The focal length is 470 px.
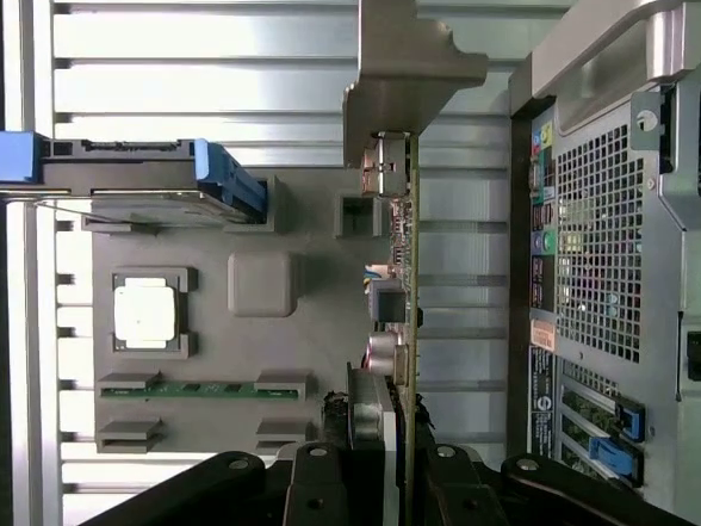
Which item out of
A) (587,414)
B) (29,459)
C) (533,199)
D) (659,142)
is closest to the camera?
(659,142)

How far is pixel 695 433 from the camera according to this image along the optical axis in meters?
0.18

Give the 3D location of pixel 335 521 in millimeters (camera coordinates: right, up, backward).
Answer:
(-3, -43, -77)

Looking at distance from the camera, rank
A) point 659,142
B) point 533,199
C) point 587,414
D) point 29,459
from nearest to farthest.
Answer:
point 659,142
point 587,414
point 533,199
point 29,459

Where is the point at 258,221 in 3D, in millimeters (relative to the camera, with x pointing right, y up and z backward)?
(-59, 27, -302)

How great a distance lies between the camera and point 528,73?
0.986 ft

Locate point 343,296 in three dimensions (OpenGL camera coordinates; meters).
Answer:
(-0.005, -0.025, -0.345)

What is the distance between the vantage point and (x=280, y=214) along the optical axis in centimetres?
32.4

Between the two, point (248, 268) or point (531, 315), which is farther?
point (531, 315)

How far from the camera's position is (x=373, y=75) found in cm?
9.1

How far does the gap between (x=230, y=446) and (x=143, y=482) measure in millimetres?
78

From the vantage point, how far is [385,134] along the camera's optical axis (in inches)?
4.73

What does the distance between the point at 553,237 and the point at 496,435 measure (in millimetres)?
156

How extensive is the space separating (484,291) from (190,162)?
23.6 cm

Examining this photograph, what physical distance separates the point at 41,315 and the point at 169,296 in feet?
0.36

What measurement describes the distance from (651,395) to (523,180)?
0.18 m

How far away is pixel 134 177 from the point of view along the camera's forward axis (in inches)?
7.61

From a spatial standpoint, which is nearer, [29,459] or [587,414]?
[587,414]

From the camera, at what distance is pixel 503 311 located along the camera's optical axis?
1.144 ft

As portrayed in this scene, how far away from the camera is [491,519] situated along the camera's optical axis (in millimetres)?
78

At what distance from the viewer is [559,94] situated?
0.952 ft

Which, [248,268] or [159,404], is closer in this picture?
[248,268]

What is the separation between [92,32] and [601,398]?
42.2cm
